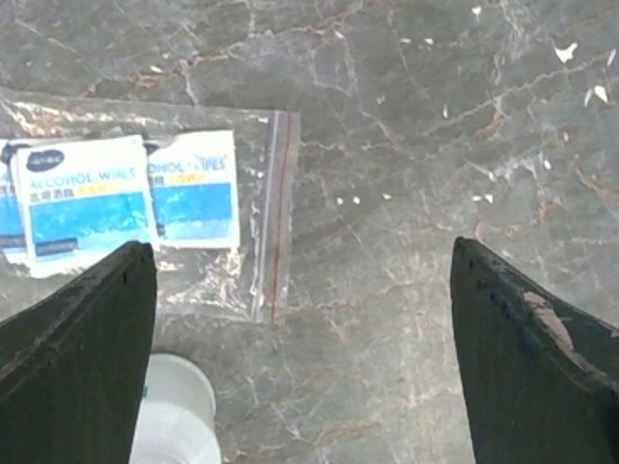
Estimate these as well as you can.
The white bottle at pixel [166, 449] — depth?
[1] 238 mm [2] 336 mm
[1] 238 mm
The spot at pixel [336, 199] — depth?
[1] 567 mm [2] 319 mm [3] 179 mm [4] 1008 mm
[2] 319 mm
The spot at pixel [125, 395] — depth?
[1] 74 mm [2] 126 mm [3] 43 mm [4] 25 mm
[2] 126 mm
The spot at pixel [209, 112] — depth?
[1] 305 mm [2] 148 mm [3] 630 mm
[1] 305 mm
The spot at pixel [393, 49] — depth?
[1] 662 mm [2] 316 mm [3] 1390 mm
[2] 316 mm
The spot at pixel [400, 223] — depth?
[1] 324 mm [2] 149 mm
[1] 324 mm
Out of the spot at pixel [5, 380] and the spot at pixel [14, 275], which is closer in?
[1] the spot at pixel [5, 380] [2] the spot at pixel [14, 275]
[1] the spot at pixel [5, 380]
Judging from the image, how far is the spot at pixel [125, 395] from the white bottle at pixel [166, 449]?
[1] 352 mm [2] 121 mm [3] 206 mm [4] 601 mm
[2] 121 mm
